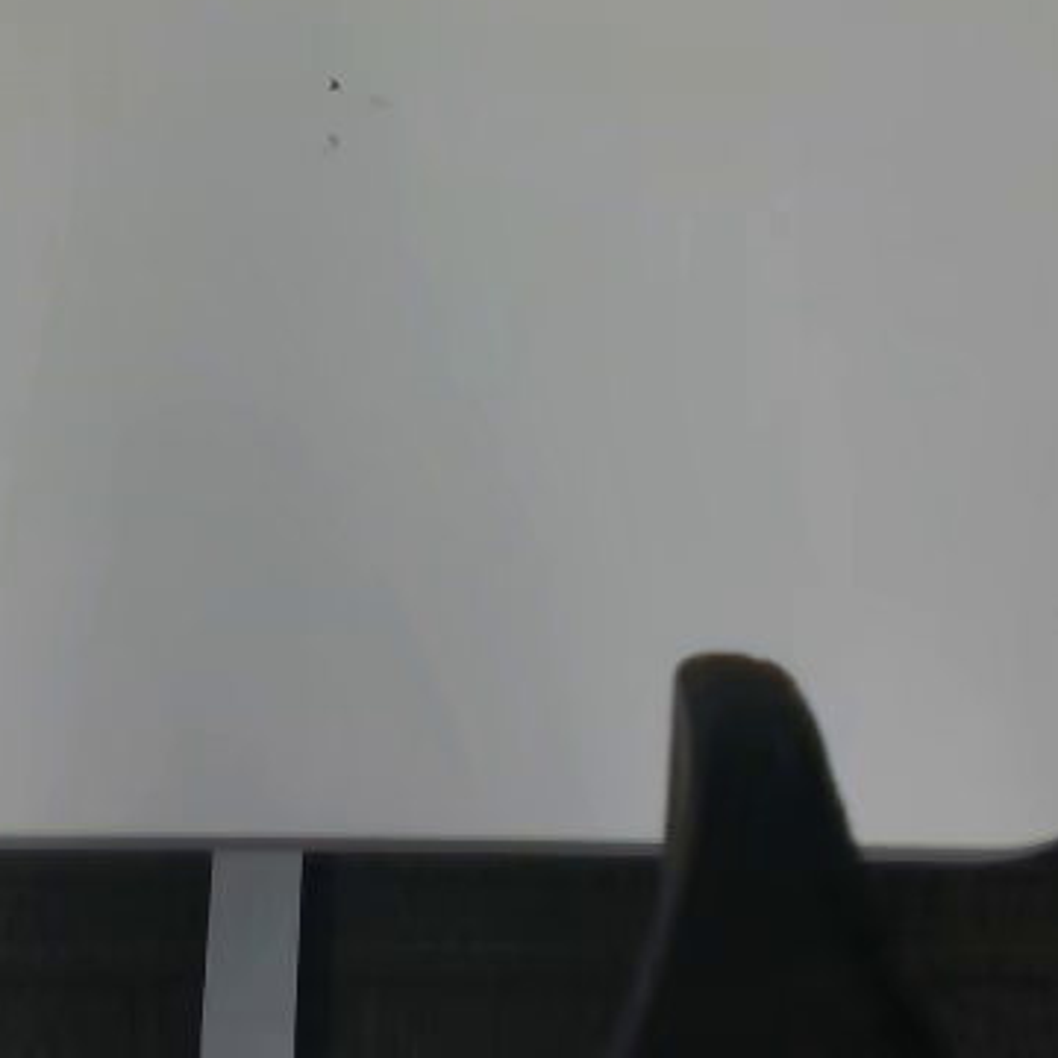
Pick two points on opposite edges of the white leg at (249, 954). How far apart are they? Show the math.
Physical size ≈ 6.3 cm
Endpoints: (207, 953), (298, 957)
Size in pixels = sqrt((298 - 207)^2 + (957 - 953)^2) = 91 px
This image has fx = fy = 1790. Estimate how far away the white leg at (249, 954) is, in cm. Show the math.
Depth = focal length * physical size / size in pixels = 1790 * 6.3 / 91 = 123.9 cm
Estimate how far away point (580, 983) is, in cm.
123.5
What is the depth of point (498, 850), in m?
0.47
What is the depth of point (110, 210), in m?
0.56
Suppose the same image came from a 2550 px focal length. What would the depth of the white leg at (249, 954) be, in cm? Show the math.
Depth = focal length * physical size / size in pixels = 2550 * 6.3 / 91 = 176.5 cm
